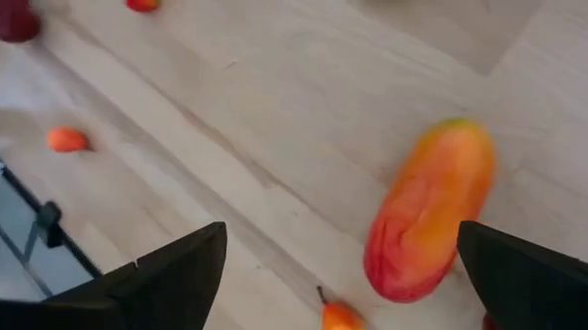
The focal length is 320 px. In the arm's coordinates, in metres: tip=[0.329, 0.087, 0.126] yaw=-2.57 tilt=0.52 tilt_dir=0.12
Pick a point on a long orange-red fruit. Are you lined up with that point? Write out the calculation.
Long orange-red fruit: at (435, 198)
Going straight down, the gripper lands at: (395, 196)
Error right in the picture ≈ 0.021 m
Error up in the picture ≈ 0.002 m
Picture right, in the arm's axes = (cos(yaw), sin(yaw)) = (cos(-2.57), sin(-2.57)) = (-0.841, -0.541)
Picture up, in the arm's axes = (-sin(yaw), cos(yaw)) = (0.541, -0.841)
Move = error right · picture right + error up · picture up = 0.021 · (-0.841, -0.541) + 0.002 · (0.541, -0.841) = (-0.017, -0.013) m
Goal = tip + move = (0.329, 0.087) + (-0.017, -0.013) = (0.312, 0.074) m
Distance to move = √((-0.017)² + (-0.013)²) = 0.021 m
Lined up (within 0.02 m)? 0.021 ≥ 0.02, so no
